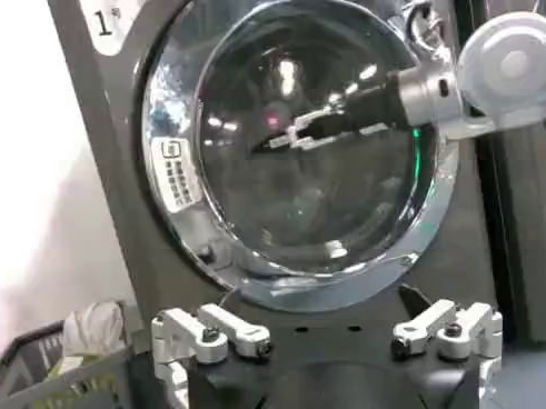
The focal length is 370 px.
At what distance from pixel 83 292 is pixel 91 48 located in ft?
3.310

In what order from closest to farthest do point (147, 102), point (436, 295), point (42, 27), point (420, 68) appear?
1. point (420, 68)
2. point (147, 102)
3. point (436, 295)
4. point (42, 27)

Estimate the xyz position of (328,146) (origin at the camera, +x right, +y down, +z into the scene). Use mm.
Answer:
(99, -103, 643)

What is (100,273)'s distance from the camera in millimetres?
1315

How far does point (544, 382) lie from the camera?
68.9 centimetres

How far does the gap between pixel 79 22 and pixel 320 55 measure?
1.172 ft

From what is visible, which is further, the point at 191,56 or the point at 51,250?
the point at 51,250

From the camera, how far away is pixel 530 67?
0.313m

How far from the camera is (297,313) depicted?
60.6 cm

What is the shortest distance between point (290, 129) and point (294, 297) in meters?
0.284

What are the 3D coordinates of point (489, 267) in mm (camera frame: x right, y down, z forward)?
(472, 137, 755)

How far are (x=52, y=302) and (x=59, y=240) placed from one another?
0.689 feet

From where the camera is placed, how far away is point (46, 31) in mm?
1267

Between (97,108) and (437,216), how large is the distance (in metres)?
0.591

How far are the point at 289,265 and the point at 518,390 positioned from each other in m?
0.546

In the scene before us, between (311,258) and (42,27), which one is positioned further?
(42,27)

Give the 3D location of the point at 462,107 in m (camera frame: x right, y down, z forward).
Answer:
(0.197, -0.102, 0.366)

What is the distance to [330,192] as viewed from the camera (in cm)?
65.3

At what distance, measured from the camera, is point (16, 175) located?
1265 mm

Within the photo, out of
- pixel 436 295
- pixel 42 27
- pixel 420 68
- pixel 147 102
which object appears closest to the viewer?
pixel 420 68

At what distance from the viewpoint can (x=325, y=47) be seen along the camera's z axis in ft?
2.010

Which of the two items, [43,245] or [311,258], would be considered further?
[43,245]

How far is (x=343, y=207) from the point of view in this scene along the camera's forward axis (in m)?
0.661
